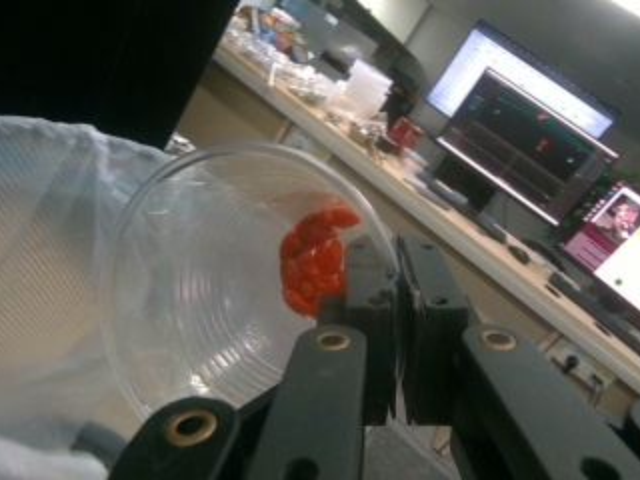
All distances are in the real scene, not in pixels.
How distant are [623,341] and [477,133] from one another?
0.887 metres

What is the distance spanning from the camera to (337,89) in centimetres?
168.9

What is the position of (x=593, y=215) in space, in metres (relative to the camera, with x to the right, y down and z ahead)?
(0.991, -0.091, 1.510)

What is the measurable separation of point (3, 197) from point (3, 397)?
0.548 ft

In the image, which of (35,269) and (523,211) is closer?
(35,269)

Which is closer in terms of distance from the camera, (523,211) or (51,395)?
(51,395)

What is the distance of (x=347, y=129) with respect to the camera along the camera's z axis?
160.1 centimetres

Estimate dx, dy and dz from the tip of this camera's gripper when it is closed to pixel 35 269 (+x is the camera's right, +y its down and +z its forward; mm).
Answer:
(-199, 12, 178)

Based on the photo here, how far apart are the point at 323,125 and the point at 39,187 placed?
4.258ft

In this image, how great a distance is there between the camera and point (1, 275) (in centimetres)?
27.7

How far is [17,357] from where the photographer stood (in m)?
0.316

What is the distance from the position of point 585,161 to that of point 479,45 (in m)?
2.544

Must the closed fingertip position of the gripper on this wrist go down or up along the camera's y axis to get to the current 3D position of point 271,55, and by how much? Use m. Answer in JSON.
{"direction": "up", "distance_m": 0.655}

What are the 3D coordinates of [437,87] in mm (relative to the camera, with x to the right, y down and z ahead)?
(1060, -1380, 3853)

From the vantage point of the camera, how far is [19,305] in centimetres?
29.6

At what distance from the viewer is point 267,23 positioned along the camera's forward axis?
1.656 meters

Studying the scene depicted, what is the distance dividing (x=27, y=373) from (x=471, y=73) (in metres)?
4.000

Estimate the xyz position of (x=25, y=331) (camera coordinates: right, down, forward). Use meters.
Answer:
(-0.201, 0.062, 0.309)

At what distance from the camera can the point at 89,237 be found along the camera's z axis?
0.971ft

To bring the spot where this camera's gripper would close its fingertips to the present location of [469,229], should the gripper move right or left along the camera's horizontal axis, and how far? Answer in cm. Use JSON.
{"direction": "right", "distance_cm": 48.7}

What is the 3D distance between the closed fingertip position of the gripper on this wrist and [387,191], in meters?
1.374

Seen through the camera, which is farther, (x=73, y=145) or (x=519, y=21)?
(x=519, y=21)

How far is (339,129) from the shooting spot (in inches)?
60.90

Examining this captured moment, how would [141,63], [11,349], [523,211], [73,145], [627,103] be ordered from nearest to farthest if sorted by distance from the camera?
1. [73,145]
2. [11,349]
3. [141,63]
4. [523,211]
5. [627,103]

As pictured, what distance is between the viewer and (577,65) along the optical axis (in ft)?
11.508

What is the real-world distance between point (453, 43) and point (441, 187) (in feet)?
9.089

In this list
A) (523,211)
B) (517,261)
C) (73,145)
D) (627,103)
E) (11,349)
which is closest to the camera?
(73,145)
